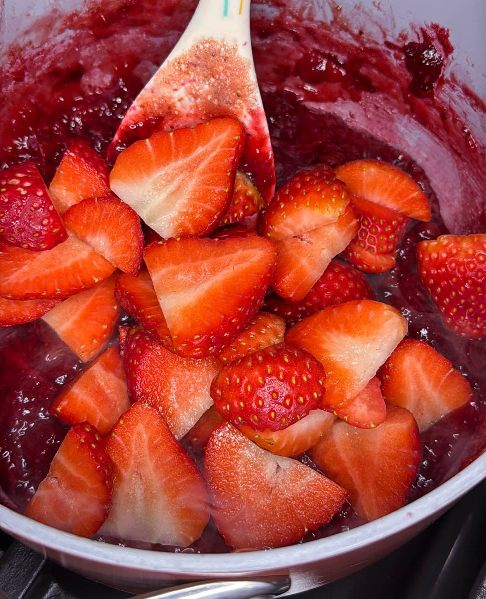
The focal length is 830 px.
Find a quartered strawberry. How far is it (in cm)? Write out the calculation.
Pixel: (153, 483)
Endpoints: (131, 406), (170, 544)
Apparent span = √((170 − 131)² + (544 − 406)²) = 143 px
Physical span ≈ 3.7 cm
Depth = focal length × physical span / apparent span = 830 × 3.7 / 143 = 21.5 cm
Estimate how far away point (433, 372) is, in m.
0.232
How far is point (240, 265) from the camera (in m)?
0.220
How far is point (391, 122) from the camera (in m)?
0.250
